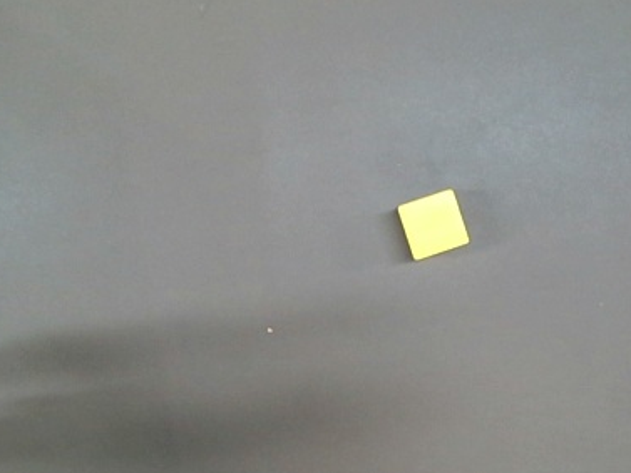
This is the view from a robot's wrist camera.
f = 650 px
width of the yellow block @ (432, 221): 2.0 inches
